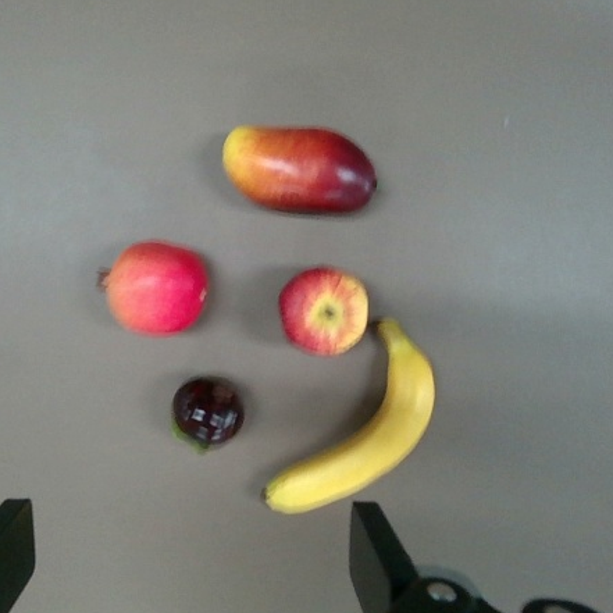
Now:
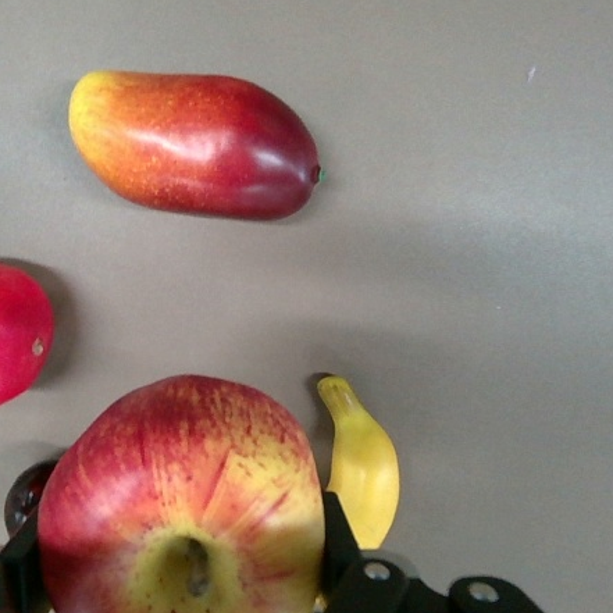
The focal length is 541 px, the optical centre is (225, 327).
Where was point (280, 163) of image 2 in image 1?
[353, 178]
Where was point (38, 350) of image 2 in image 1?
[201, 298]
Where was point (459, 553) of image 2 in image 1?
[478, 450]
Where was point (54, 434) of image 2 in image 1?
[197, 363]
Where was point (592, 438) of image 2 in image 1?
[567, 362]
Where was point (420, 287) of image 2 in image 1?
[441, 258]
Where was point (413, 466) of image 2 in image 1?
[442, 384]
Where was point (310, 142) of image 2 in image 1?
[371, 165]
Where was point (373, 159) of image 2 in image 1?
[407, 176]
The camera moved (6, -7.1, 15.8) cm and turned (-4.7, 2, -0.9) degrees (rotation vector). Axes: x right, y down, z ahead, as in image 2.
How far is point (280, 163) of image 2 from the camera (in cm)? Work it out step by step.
Match in image 1: (353, 178)
Lens distortion: small
Without the rotation = (353, 178) rotated by (4.7, -2, 0.9) degrees = (339, 132)
Shift in x = 339 - 280 = 59 px
Pixels from centre = 339 - 225 = 114 px
Depth = (focal length * move right - pixels from centre * move ahead) / shift = (541 * 6 - 114 * 15.8) / 59 = (3246 - 1801.2) / 59 = 1444.8 / 59 = 24.5 cm
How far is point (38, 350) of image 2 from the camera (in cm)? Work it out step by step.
Match in image 1: (201, 298)
Lens distortion: small
Without the rotation = (201, 298) rotated by (4.7, -2, 0.9) degrees = (183, 253)
Shift in x = 183 - 38 = 145 px
Pixels from centre = 183 - 225 = -42 px
Depth = (focal length * move right - pixels from centre * move ahead) / shift = (541 * 6 - (-42) * 15.8) / 145 = (3246 - (-663.6)) / 145 = 3909.6 / 145 = 27.0 cm
